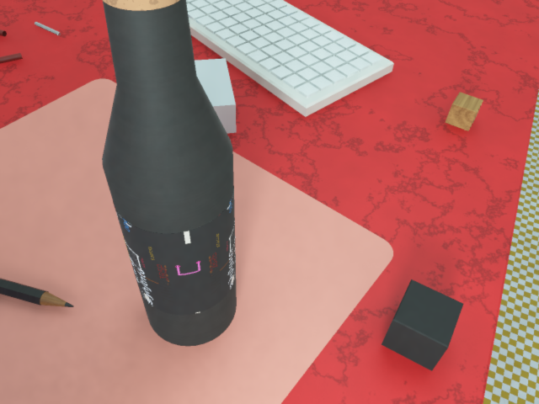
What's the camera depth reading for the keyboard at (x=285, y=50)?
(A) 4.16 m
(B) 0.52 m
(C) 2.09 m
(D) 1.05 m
B
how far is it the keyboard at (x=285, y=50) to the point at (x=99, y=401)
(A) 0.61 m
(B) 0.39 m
B
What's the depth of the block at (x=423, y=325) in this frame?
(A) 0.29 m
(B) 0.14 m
A
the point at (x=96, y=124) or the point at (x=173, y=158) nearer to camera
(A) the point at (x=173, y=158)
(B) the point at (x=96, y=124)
A
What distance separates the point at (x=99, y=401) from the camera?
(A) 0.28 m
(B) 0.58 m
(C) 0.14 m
A
